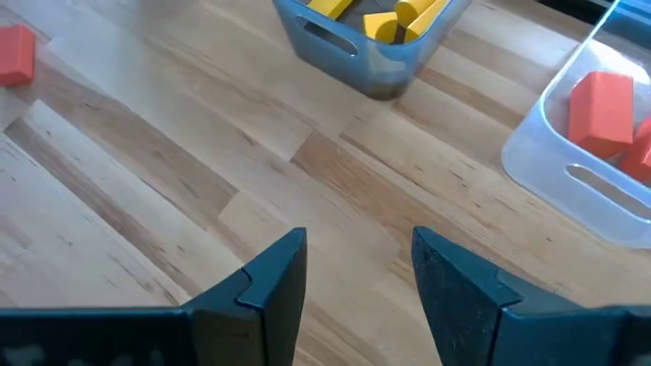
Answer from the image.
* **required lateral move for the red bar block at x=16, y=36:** Left
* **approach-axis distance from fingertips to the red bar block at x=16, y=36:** 269 millimeters
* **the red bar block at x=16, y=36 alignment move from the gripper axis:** Left 333 millimeters; up 80 millimeters
